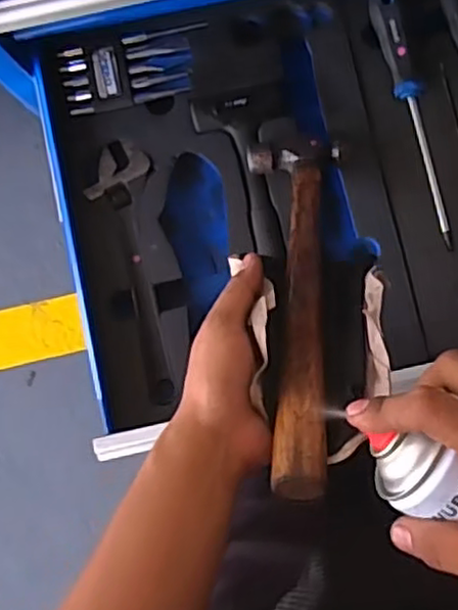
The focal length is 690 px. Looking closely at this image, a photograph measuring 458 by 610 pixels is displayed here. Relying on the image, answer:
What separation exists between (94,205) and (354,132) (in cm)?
25.4

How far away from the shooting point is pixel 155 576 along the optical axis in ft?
1.266

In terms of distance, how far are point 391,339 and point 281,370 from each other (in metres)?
0.199

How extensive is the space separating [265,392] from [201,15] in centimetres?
39.3

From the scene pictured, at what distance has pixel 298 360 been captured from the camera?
457 mm

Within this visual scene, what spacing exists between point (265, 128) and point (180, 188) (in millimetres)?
98

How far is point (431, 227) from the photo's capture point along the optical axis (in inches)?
24.49

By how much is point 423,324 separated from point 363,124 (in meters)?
0.194

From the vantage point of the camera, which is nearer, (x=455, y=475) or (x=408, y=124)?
(x=455, y=475)

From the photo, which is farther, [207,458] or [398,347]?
[398,347]

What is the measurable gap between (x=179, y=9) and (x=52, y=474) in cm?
97.0

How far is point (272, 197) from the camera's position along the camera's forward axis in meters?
0.636

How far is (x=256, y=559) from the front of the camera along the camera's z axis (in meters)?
0.521

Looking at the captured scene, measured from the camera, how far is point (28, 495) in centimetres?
135.0

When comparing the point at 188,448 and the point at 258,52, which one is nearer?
the point at 188,448

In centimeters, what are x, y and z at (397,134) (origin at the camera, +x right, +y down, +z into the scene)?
(15.7, -15.9, 62.7)

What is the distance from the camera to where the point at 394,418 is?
1.063ft

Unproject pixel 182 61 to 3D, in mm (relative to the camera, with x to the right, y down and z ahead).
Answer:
(-44, -232, 646)

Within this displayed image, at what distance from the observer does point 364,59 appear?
0.632 meters

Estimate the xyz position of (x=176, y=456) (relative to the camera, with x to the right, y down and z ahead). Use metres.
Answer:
(-0.030, 0.088, 0.415)

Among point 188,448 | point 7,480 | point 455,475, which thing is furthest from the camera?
point 7,480

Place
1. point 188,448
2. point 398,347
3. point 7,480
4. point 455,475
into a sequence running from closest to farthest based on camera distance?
1. point 455,475
2. point 188,448
3. point 398,347
4. point 7,480

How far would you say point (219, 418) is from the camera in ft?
1.395
